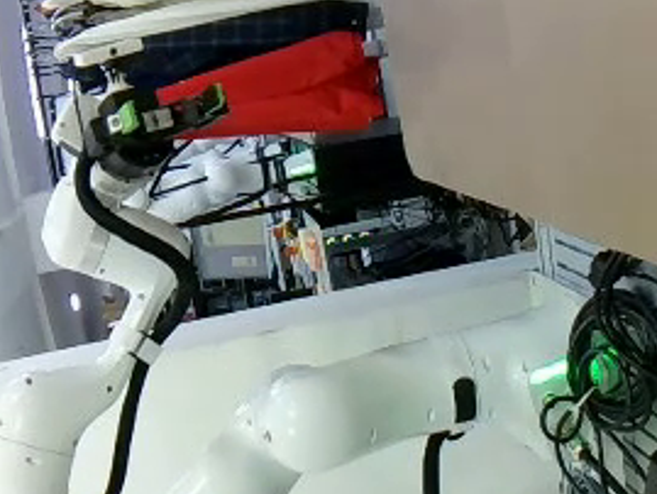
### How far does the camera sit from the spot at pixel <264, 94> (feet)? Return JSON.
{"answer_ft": 6.9}

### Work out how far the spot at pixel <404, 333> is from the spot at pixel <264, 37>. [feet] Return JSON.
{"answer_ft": 2.6}

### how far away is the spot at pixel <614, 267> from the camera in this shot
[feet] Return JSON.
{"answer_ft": 2.8}

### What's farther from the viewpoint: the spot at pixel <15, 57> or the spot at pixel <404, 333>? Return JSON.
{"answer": "spot at pixel <15, 57>"}

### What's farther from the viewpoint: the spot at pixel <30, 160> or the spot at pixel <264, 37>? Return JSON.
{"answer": "spot at pixel <30, 160>"}

